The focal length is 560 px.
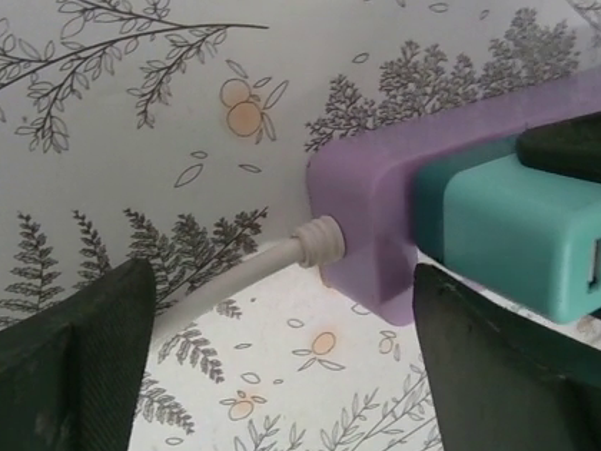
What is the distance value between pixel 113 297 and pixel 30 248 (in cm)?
3.7

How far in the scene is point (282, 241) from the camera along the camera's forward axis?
0.170m

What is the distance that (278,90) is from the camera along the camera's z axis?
0.516ft

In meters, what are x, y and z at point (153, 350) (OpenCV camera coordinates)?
(-0.042, 0.035, 0.158)

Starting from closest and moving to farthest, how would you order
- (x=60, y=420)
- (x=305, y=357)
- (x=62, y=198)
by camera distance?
1. (x=60, y=420)
2. (x=62, y=198)
3. (x=305, y=357)

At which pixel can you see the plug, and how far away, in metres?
[511,232], 0.118 metres

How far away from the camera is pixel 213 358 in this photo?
169mm

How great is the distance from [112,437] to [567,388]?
8.8 cm

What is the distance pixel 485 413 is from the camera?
3.89 inches

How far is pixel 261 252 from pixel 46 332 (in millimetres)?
81

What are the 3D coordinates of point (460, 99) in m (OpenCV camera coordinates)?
(0.054, -0.043, 0.190)

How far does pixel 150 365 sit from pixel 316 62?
0.326 feet

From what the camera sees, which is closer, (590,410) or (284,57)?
(590,410)

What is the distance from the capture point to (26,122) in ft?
0.421

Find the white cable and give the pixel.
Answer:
(239,272)

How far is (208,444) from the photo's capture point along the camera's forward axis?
0.579 feet

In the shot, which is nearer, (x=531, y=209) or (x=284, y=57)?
(x=531, y=209)

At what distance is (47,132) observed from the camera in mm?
131

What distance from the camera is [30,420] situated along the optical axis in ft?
0.256
